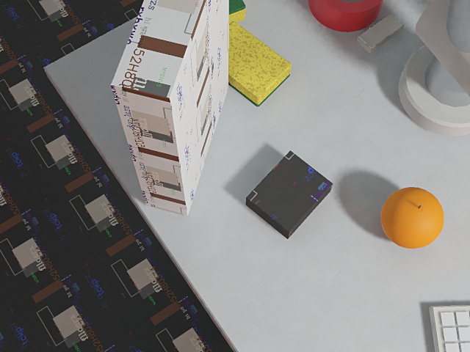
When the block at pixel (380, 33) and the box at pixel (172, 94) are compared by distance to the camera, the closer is the box.
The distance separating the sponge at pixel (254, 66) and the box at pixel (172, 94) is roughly 0.362 m.
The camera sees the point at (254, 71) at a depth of 1.010 m.
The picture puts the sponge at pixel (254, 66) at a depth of 1.013 m.
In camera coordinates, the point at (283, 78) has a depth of 1.026 m.
